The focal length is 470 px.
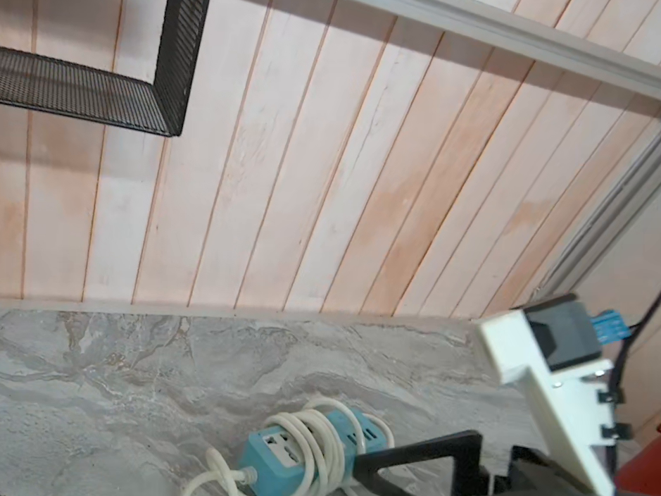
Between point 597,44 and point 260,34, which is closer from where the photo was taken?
point 260,34

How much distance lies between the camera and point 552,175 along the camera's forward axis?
77.8 cm

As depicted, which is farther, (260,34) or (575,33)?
(575,33)

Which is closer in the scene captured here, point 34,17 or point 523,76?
point 34,17

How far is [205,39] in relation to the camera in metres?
0.448

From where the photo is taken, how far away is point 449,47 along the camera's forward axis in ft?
1.927

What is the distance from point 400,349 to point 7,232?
522 mm

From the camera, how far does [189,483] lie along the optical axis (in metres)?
0.361

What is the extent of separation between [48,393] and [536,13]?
0.642m

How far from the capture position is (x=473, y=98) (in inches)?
25.18

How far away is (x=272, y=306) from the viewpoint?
2.193ft

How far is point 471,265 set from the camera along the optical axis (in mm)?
813

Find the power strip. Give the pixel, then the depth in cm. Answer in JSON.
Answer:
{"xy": [259, 473], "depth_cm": 37.8}

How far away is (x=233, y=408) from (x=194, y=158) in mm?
254

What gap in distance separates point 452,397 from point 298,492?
33.1cm

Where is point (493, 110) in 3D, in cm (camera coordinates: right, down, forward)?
(18.4, -15.3, 66.5)

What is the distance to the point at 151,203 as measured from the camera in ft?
1.643

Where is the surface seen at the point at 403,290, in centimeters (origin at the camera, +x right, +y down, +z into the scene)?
(10.0, 6.4, 77.4)
